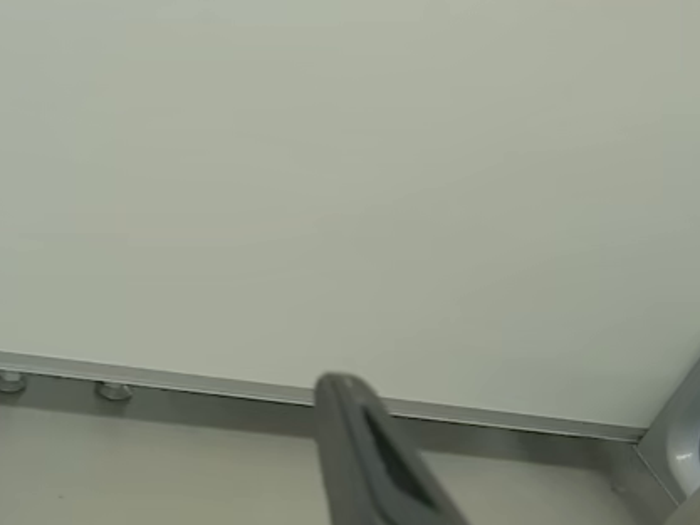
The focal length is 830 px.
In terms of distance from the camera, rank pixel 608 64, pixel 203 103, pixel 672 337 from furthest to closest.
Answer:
pixel 672 337
pixel 608 64
pixel 203 103

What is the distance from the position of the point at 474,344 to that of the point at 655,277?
0.164 metres

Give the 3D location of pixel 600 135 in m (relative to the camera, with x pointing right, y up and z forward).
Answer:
(0.188, 0.097, 0.716)

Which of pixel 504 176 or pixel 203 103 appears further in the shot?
pixel 504 176

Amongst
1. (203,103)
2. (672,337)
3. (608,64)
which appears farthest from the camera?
(672,337)

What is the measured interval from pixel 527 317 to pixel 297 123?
0.301 m

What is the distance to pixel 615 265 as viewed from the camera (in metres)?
0.795

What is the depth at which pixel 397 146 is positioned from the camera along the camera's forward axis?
26.35 inches

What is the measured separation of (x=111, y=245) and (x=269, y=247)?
0.130 m

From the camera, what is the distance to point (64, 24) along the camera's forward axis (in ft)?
1.782

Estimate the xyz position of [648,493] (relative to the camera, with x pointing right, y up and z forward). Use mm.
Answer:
(306, -244, 929)

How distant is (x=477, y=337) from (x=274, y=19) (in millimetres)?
360

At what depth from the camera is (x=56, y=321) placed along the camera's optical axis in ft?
2.175

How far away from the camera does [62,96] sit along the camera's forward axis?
56.7 centimetres

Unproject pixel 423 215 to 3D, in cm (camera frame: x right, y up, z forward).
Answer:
(5.7, 3.7, 71.0)

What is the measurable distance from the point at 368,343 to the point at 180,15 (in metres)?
0.342

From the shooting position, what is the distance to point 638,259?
79.7 centimetres

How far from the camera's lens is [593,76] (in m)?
0.687

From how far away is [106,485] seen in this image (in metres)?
0.687

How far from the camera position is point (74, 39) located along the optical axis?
1.804ft

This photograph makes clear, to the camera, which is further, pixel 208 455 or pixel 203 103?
pixel 208 455

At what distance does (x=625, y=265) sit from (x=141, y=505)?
47.3 cm
